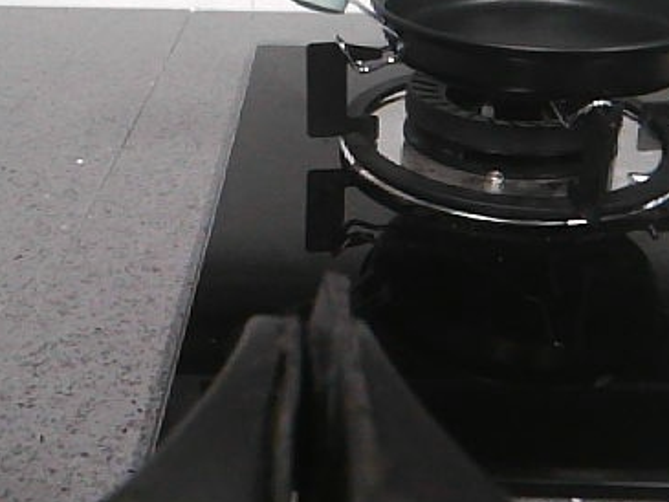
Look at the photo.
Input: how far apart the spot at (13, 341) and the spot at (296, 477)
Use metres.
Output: 0.266
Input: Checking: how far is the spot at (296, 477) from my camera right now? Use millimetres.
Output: 93
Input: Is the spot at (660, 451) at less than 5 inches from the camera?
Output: No
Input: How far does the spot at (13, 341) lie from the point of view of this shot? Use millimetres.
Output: 333
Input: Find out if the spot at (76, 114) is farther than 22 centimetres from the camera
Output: Yes
